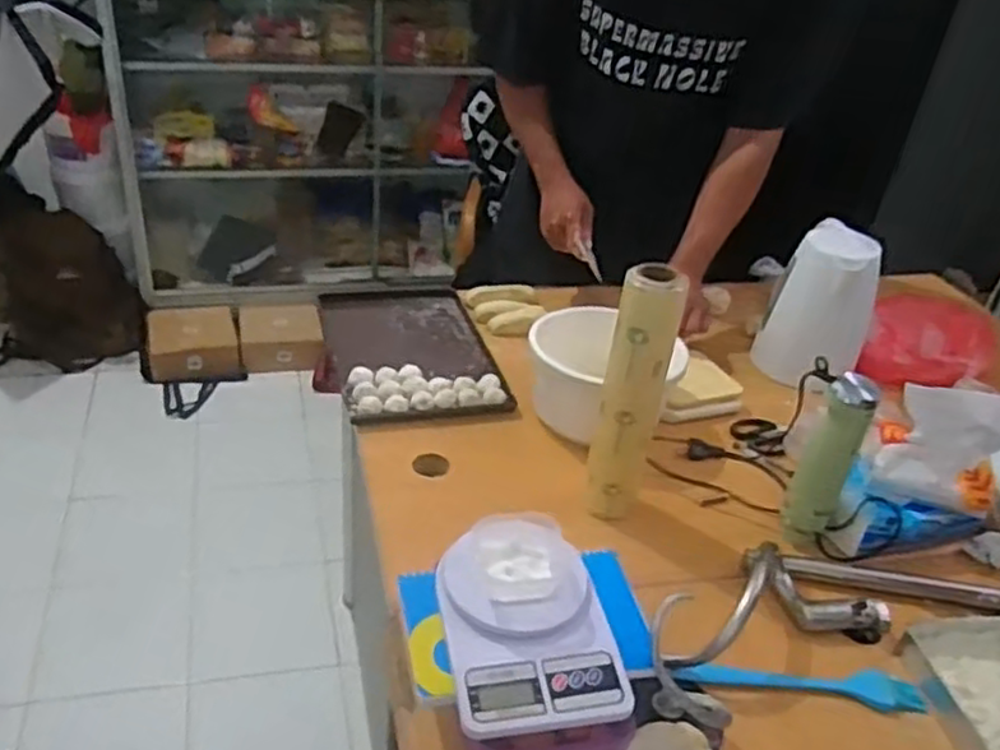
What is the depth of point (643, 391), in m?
0.92
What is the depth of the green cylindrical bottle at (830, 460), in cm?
95.1
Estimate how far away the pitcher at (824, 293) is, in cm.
127.9
